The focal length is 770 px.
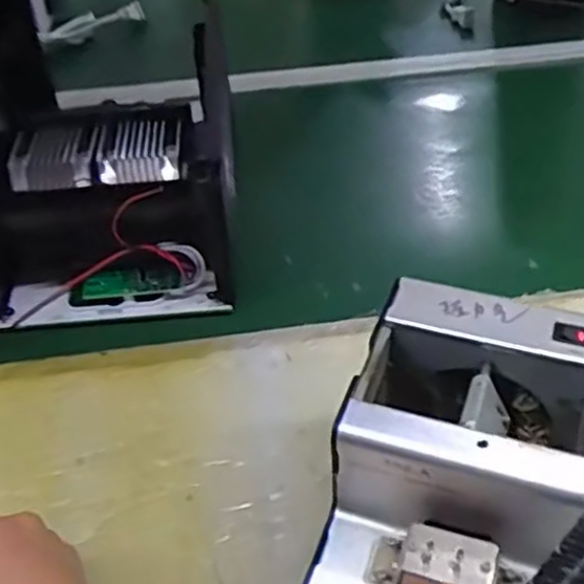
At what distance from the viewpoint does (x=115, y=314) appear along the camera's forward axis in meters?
0.638

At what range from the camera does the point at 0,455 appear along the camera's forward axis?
0.540 metres

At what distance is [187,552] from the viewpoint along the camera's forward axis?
0.474m

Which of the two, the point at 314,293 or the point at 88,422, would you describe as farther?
the point at 314,293

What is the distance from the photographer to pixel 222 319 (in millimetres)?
645

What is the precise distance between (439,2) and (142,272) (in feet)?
2.258

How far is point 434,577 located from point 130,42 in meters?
0.898

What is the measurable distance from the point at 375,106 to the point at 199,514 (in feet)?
1.811

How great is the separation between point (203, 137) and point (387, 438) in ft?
1.314

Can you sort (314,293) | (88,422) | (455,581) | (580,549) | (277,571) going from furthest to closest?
(314,293) → (88,422) → (277,571) → (455,581) → (580,549)

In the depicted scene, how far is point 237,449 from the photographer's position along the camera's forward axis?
0.527 metres

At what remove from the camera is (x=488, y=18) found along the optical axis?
3.508 ft

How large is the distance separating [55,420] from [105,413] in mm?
36

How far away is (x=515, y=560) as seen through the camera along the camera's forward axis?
376 millimetres

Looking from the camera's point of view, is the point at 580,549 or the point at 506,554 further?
the point at 506,554

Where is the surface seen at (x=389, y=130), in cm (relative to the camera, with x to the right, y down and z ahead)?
(11.2, -18.4, 87.9)

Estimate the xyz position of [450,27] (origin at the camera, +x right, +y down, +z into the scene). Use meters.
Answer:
(0.220, -0.366, 1.067)

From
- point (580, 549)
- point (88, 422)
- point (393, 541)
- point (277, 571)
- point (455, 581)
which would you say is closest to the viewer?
point (580, 549)

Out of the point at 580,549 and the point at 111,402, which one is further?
the point at 111,402

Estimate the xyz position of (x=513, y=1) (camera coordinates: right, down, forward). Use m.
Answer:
(0.317, -0.415, 1.097)

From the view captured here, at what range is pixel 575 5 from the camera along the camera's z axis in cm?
108.3

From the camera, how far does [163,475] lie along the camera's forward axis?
513mm

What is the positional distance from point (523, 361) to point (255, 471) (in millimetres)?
202
